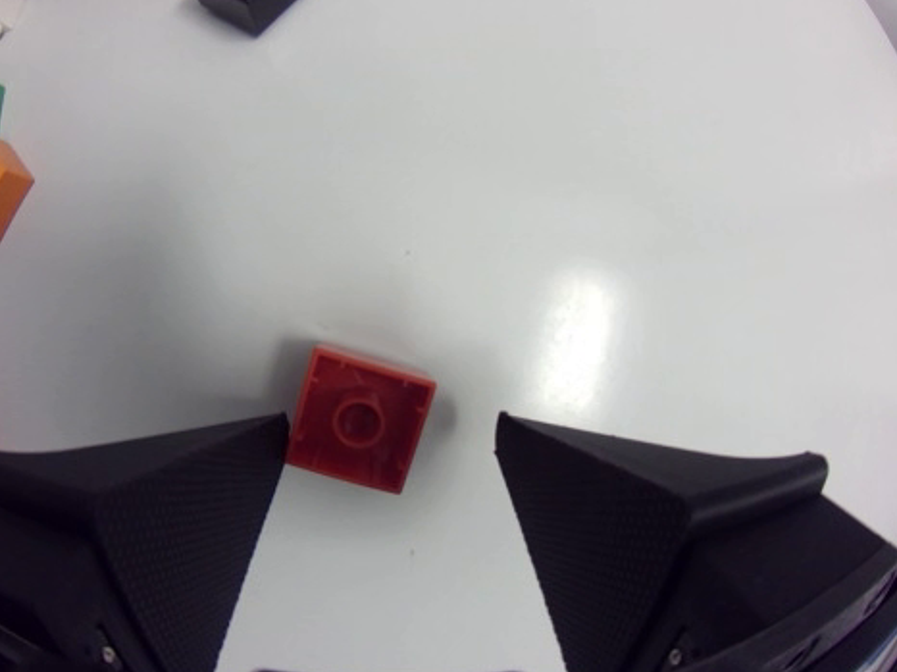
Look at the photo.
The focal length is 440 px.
Could you tell me whether the square red brick at (x=366, y=399) would fit into a gap 6.1 centimetres wide?
Yep
